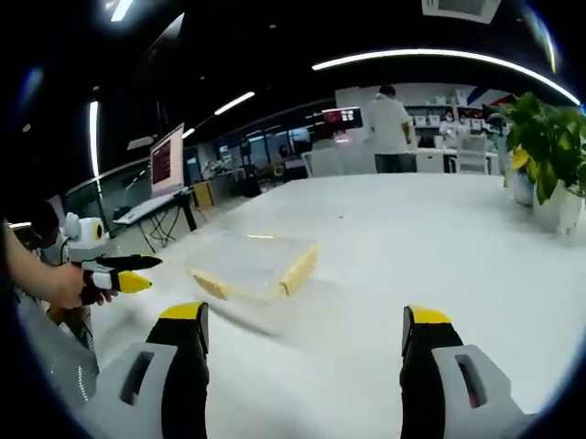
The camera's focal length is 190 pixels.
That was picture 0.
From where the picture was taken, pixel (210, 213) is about 416.3 centimeters away.
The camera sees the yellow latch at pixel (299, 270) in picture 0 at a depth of 18.9 centimeters.
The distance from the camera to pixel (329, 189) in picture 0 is 77.5 centimeters.
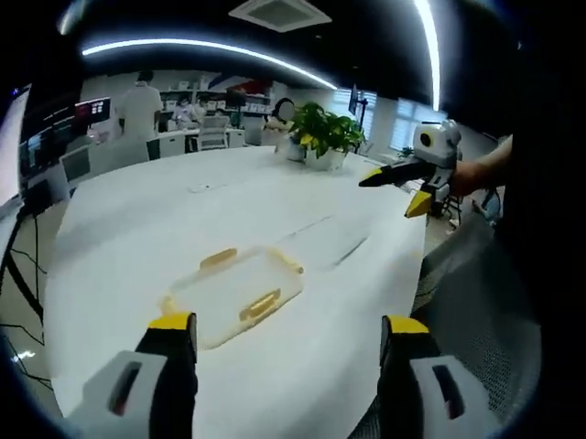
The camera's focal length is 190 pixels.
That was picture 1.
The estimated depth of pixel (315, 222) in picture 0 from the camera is 47.9 centimeters.
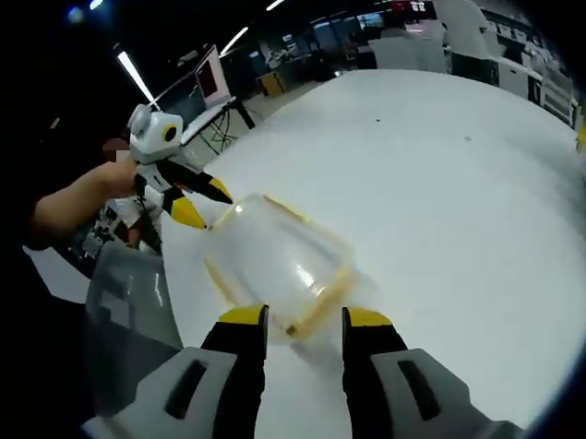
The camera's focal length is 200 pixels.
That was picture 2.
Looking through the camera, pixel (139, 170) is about 19.6 centimeters away.
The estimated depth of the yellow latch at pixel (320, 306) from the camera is 19.7 centimeters.
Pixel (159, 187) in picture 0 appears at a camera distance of 67.2 centimeters.
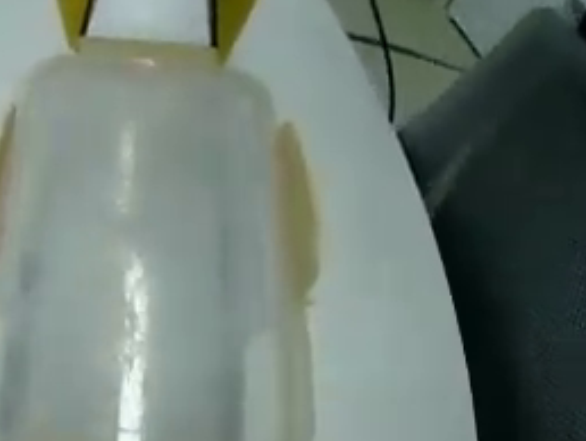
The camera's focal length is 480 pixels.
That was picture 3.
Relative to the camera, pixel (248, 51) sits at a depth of 39.0 centimeters.
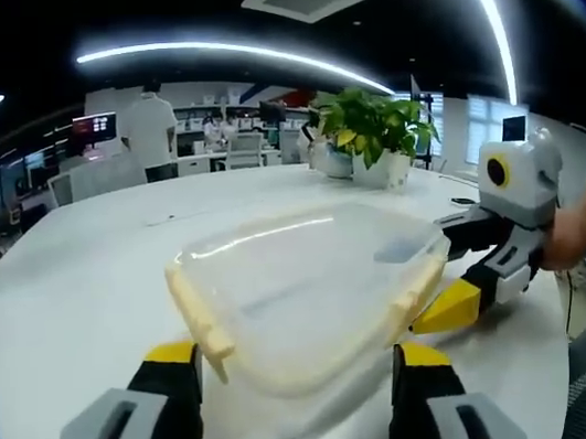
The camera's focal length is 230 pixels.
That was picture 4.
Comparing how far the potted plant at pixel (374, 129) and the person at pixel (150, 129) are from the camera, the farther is the person.
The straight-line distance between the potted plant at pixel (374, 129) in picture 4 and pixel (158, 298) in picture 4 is 63.3 centimeters.
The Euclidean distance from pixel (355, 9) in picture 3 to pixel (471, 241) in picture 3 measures 247.5 centimeters.
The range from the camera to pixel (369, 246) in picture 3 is 30.4 centimeters.
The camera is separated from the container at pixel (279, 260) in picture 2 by 26.1 centimeters.
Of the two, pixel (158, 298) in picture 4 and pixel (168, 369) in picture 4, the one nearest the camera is pixel (168, 369) in picture 4.
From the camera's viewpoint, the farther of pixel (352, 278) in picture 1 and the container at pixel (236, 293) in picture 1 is pixel (352, 278) in picture 1.
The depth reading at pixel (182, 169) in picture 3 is 21.8 centimeters.
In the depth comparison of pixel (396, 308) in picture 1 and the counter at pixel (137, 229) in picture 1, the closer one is pixel (396, 308) in picture 1.
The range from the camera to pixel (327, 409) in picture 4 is 9.6 centimeters.
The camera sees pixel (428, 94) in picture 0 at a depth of 336.0 centimeters.
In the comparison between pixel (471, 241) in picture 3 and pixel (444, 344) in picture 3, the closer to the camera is pixel (444, 344) in picture 3.
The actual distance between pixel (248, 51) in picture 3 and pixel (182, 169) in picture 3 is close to 21.1 centimeters.
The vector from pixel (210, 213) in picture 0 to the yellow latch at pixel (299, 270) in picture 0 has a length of 450.0 centimeters.
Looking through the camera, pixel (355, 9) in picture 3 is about 251.3 centimeters away.
